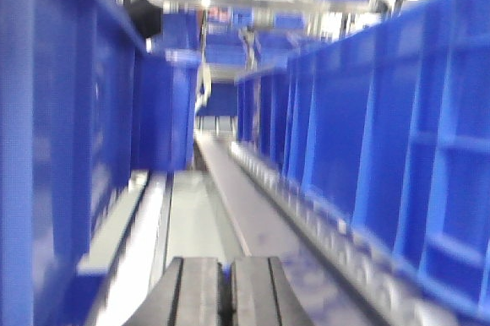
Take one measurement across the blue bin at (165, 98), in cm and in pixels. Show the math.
Real size ≈ 17.9 cm
Edge pixels: (161, 171), (168, 52)
Size in pixels = √((168 - 161)² + (171 - 52)²) = 119 px
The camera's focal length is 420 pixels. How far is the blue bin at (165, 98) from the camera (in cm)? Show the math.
Depth = focal length × real size / size in pixels = 420 × 17.9 / 119 = 63.2 cm
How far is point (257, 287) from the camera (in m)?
0.090
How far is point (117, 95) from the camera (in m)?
0.416
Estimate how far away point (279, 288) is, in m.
0.090
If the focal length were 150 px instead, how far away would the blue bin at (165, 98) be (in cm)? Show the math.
Depth = focal length × real size / size in pixels = 150 × 17.9 / 119 = 22.6 cm
